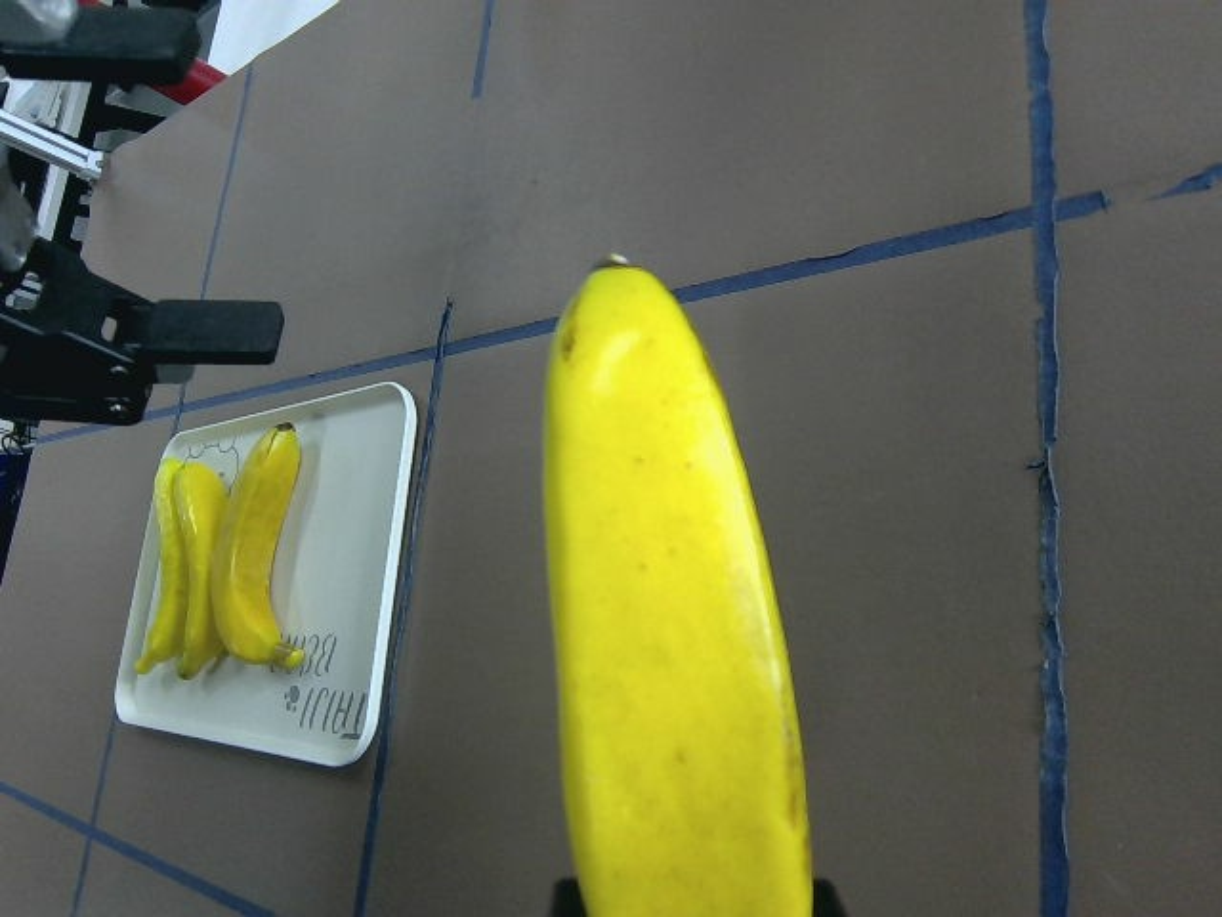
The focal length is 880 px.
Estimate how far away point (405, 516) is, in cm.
61.1
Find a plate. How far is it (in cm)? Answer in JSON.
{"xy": [316, 711], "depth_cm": 62.2}
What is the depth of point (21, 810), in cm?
89.5
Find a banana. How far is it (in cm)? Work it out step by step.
Location: (680, 740)
Opposite edges: (550, 601), (773, 583)
Size in the image = sqrt((773 - 550)^2 + (601 - 583)^2) = 224 px
Physical size: about 3.3 cm
Depth = focal length * physical size / size in the image = 880 * 3.3 / 224 = 13.0 cm
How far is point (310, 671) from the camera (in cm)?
63.8
